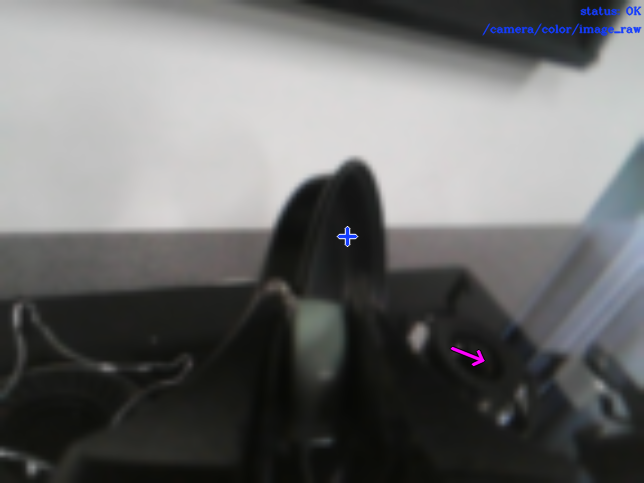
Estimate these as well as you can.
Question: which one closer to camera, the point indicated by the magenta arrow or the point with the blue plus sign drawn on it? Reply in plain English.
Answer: The point with the blue plus sign drawn on it is nearer.

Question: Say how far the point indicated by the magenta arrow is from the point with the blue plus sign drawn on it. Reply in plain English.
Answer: Somewhere around 34.5 cm.

